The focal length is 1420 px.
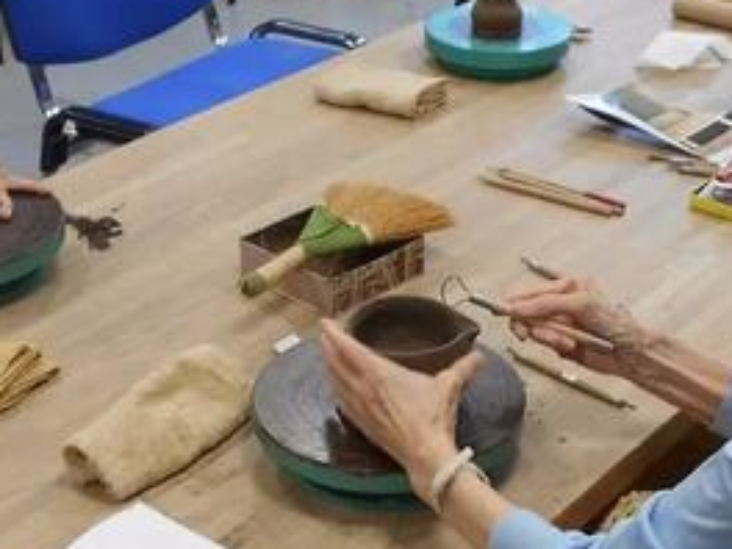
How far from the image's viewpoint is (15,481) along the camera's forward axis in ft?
4.33

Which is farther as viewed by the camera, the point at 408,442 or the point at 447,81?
the point at 447,81

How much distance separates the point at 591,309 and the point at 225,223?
0.55m

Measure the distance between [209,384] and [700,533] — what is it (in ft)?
1.81

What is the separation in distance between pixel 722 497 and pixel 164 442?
1.78ft

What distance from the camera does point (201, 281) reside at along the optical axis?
165cm

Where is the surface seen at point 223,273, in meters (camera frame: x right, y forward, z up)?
(-0.16, 1.66, 0.00)

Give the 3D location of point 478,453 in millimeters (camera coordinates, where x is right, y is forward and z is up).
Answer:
(102, 1275, -162)

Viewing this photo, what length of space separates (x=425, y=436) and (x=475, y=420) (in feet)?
0.35

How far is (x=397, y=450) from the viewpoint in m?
1.25

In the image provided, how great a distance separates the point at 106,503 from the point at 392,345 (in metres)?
0.32

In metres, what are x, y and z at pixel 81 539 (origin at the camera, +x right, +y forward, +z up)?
(-0.25, 1.24, -0.23)

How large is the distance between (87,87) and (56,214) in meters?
2.59

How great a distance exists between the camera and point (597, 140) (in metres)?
2.01

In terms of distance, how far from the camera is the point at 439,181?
1.88 m

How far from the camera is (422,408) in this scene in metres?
1.25

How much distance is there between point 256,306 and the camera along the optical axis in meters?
1.59

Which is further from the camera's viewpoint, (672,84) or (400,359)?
(672,84)

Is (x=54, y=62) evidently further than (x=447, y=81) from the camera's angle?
Yes

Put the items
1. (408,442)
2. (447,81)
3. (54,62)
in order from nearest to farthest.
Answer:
1. (408,442)
2. (447,81)
3. (54,62)

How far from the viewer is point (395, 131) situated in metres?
2.04

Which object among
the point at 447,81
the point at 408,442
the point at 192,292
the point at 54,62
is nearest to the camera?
the point at 408,442

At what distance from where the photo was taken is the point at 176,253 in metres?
1.71
